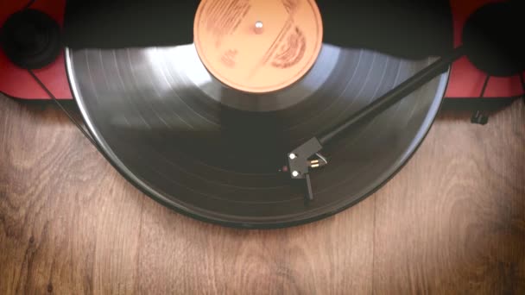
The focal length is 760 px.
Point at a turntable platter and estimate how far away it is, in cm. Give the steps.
Position in the image: (248, 129)
Edge pixels: (85, 119), (421, 140)
Size in pixels = sqrt((421 - 85)^2 + (140 - 119)^2) = 337 px
Real size ≈ 26.4 cm
Depth = focal length * real size / size in pixels = 760 * 26.4 / 337 = 59.5 cm
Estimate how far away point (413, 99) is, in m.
0.595
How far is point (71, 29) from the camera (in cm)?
59.0
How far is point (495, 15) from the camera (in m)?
0.615
